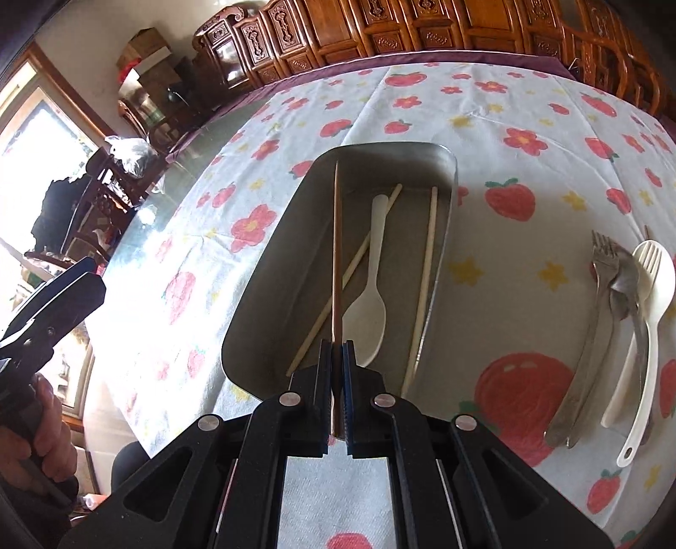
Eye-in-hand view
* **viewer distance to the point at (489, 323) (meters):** 0.15
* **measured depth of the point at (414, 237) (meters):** 0.20
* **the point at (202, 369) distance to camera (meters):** 0.23
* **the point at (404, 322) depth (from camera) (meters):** 0.18
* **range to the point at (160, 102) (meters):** 1.11
